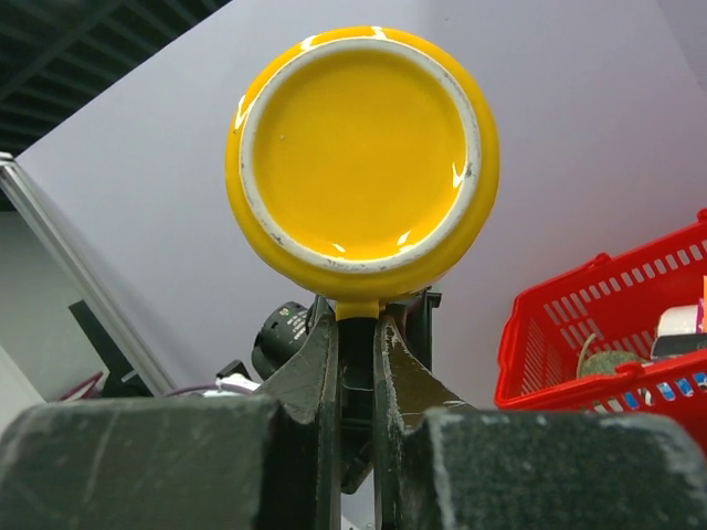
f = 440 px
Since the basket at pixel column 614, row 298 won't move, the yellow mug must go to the right in the image to meet it.
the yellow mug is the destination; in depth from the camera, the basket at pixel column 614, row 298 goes closer
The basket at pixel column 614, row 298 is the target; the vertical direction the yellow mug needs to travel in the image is down.
